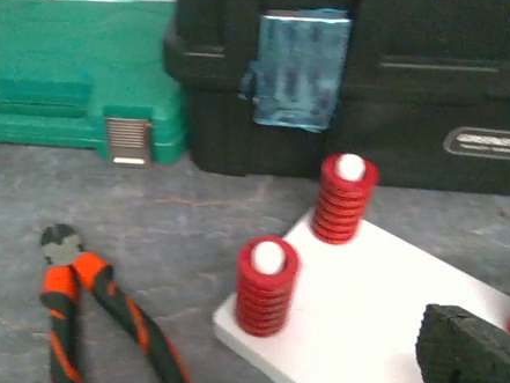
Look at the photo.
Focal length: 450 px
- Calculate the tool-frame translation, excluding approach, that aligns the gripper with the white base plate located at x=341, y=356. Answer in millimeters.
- Shift 69 millimeters right and 106 millimeters down.
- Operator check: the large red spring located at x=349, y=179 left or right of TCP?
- Right, as far as I can tell.
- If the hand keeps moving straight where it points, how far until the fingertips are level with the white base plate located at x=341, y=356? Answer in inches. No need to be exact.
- About 4 inches.
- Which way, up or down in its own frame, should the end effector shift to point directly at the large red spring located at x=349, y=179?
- Shift down.
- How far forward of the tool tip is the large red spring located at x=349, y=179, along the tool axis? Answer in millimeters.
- Looks like 161 millimeters.
